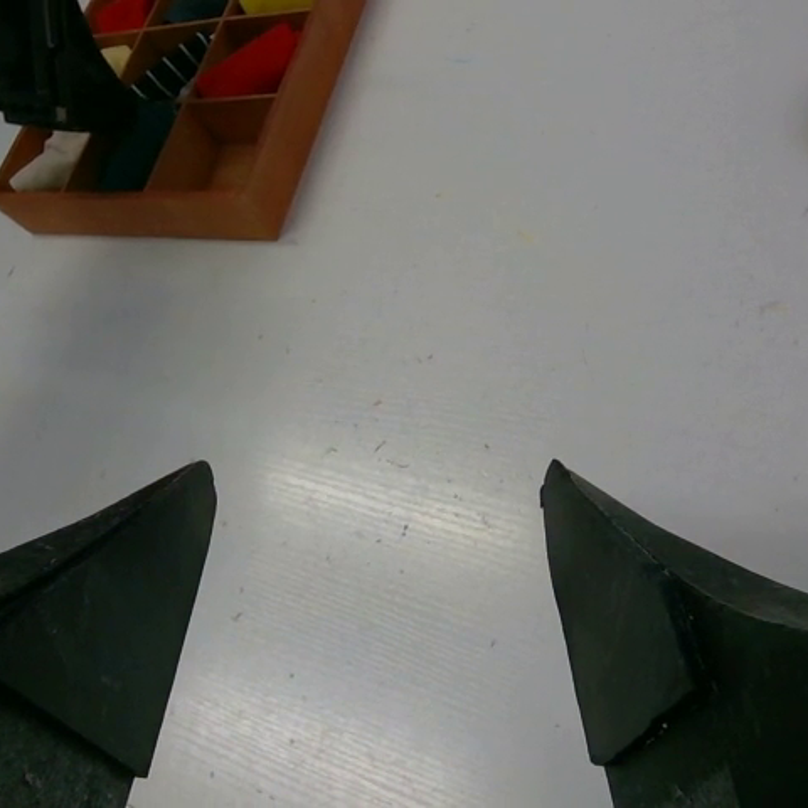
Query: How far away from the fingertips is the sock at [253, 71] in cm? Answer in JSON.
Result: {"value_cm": 43.9}
